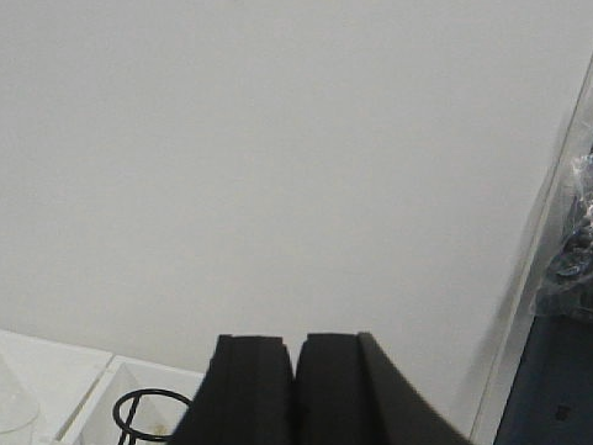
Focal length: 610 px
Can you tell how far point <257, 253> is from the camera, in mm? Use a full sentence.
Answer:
Relative to the camera, point <257, 253> sits at a depth of 732mm.
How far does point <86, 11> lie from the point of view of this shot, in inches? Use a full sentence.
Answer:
In this image, the depth of point <86, 11> is roughly 26.5in.
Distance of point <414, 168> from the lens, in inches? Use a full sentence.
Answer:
The distance from the camera to point <414, 168> is 27.8in.
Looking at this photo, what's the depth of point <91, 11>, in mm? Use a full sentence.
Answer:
From where the picture was taken, point <91, 11> is about 674mm away.
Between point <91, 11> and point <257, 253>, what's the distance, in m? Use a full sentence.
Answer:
The real-world distance between point <91, 11> and point <257, 253> is approximately 0.329m.
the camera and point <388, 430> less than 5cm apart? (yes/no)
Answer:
no
